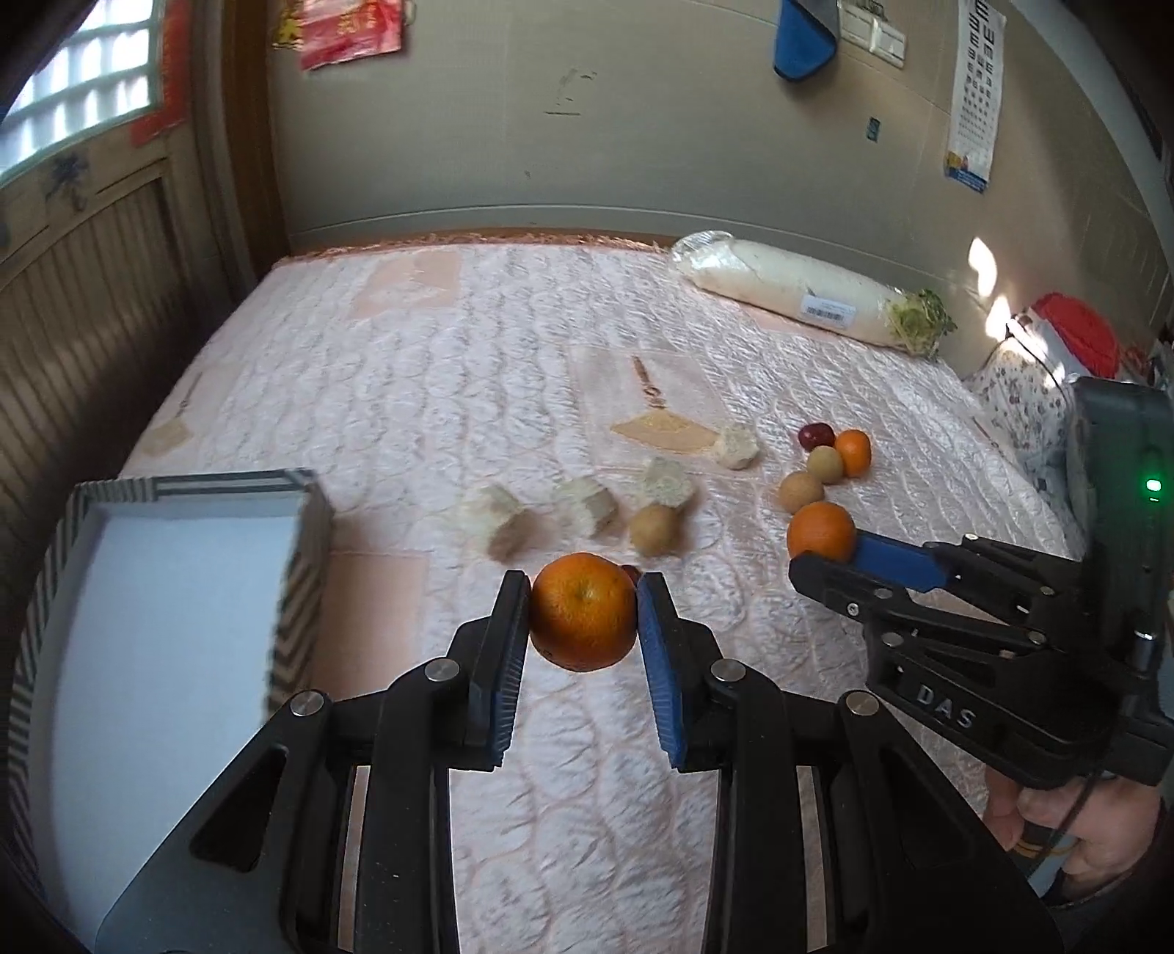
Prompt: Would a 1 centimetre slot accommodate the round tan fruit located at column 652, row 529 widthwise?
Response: No

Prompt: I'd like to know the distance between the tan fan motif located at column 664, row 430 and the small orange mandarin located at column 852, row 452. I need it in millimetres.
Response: 130 millimetres

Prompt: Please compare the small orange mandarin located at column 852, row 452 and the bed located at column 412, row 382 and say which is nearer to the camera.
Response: The small orange mandarin

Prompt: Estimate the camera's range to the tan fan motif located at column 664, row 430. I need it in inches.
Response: 11.3 inches

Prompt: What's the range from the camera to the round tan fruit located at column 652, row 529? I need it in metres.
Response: 0.215 metres

